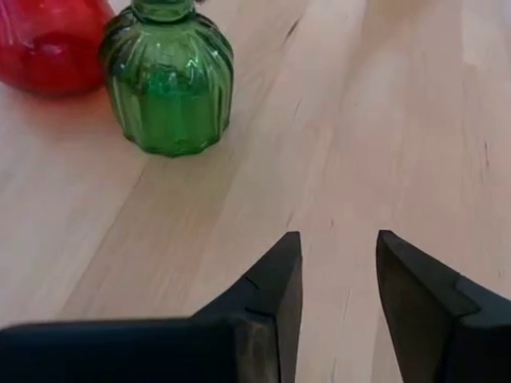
- Told to pick the object farther right in the photo, which should the robot choose: the green vase at (165, 48) or the red vase at (34, 37)?
A. the red vase B. the green vase
- B
- If the green vase at (165, 48) tows the red vase at (34, 37) behind it, which way is the pair heading in the image, right or left?
A. right B. left
- A
